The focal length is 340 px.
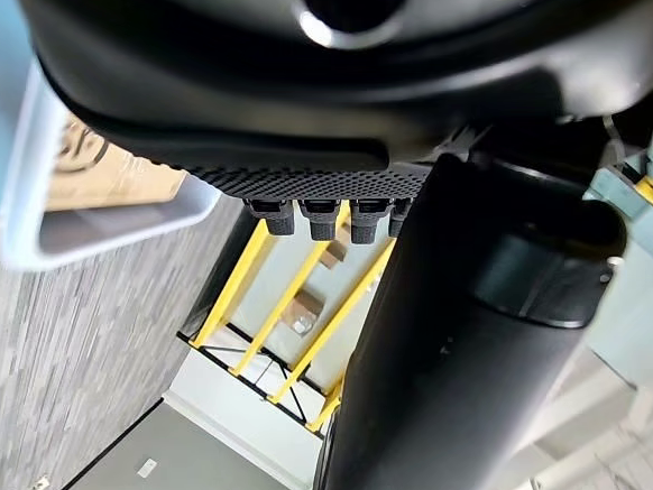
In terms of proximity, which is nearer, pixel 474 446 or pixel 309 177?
pixel 474 446

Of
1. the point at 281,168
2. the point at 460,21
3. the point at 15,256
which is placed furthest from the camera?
the point at 15,256

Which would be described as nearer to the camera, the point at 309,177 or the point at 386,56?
the point at 386,56

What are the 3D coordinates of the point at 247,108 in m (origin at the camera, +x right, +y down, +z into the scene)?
(-0.012, -0.021, 0.055)

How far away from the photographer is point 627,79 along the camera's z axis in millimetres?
45

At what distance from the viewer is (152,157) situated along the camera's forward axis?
0.068 meters

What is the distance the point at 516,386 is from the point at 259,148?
2.39 inches

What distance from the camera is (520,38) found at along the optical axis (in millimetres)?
43

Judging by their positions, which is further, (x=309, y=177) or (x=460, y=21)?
(x=309, y=177)

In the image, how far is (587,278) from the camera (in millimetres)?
47

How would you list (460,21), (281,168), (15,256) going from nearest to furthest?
(460,21), (281,168), (15,256)

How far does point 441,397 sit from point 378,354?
0.044 ft

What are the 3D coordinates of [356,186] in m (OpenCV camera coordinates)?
(0.008, -0.016, 0.093)

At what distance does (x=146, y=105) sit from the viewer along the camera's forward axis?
5.7 centimetres

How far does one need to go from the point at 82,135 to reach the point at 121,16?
47.3cm

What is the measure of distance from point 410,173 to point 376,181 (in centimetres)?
1.1

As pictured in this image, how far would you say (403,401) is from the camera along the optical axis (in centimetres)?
6.1

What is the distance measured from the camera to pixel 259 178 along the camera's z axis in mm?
89

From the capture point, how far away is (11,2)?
30.3cm

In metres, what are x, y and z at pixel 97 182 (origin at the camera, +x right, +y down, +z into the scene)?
(-0.316, -0.085, 0.494)

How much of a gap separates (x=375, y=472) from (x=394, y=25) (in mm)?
79

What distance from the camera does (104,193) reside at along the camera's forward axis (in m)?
0.521
